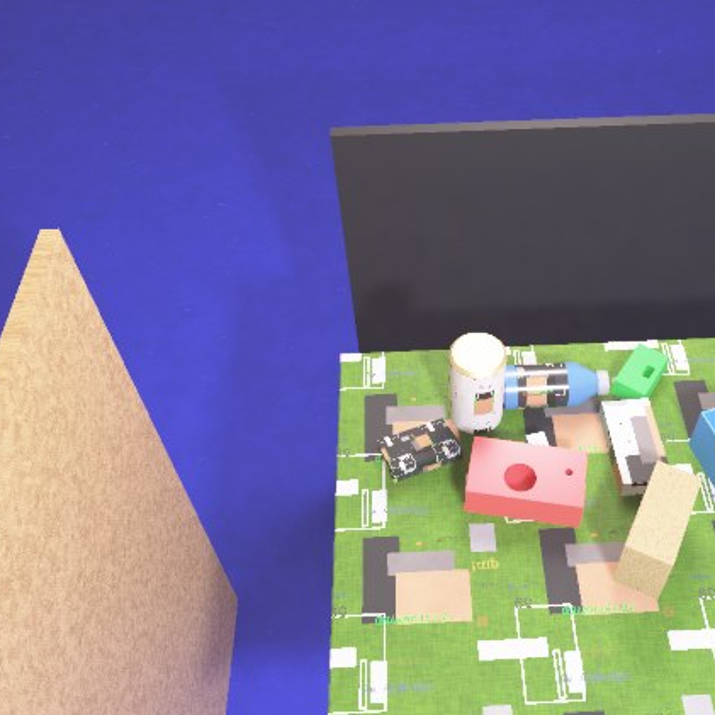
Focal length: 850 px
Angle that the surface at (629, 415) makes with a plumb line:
90 degrees
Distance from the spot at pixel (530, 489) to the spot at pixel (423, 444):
0.15 meters
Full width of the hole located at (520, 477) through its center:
0.04 meters
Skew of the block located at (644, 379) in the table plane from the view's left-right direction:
53 degrees
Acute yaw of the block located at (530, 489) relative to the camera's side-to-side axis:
13 degrees
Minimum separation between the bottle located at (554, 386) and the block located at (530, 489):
0.06 meters
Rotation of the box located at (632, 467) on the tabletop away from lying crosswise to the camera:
88 degrees
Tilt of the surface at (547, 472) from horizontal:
0 degrees
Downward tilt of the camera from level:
51 degrees
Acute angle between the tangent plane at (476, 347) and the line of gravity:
90 degrees
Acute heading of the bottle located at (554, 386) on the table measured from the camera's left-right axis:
0 degrees
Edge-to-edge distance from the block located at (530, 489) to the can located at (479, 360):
0.03 meters
